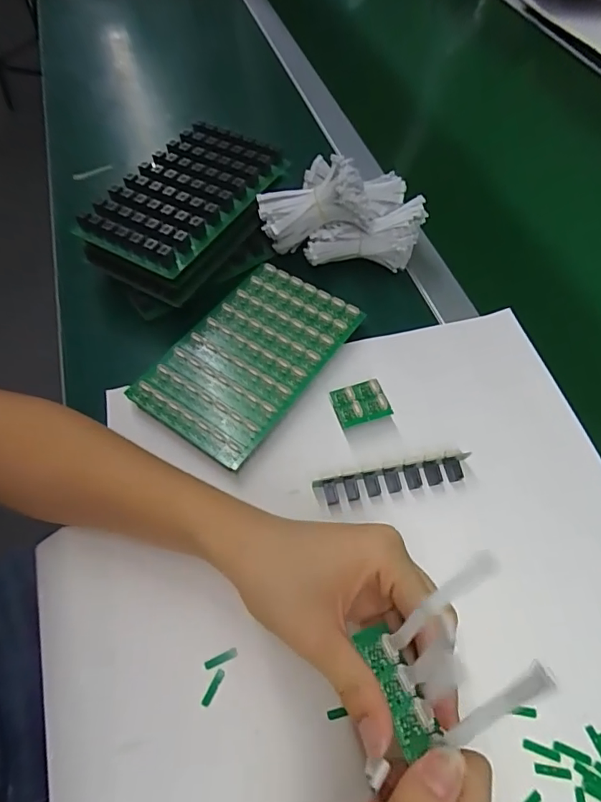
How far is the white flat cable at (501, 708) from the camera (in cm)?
19.5
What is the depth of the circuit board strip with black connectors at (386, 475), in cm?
37.0
